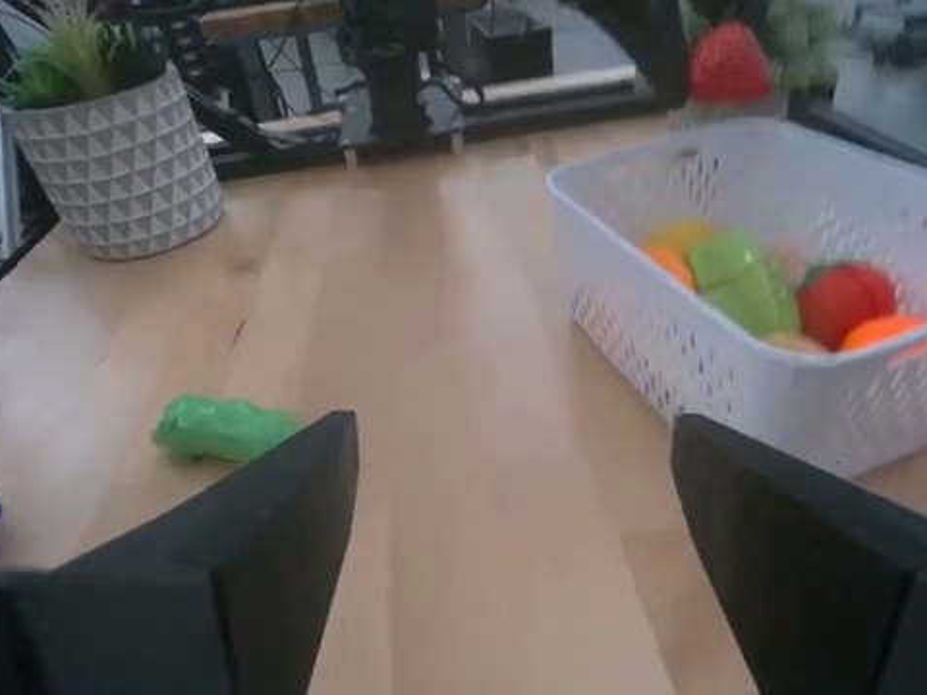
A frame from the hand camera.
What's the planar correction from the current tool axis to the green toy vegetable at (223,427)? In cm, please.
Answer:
Left 12.6 centimetres, then down 8.7 centimetres.
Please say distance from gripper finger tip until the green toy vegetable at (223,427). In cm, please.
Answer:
22.9 centimetres.
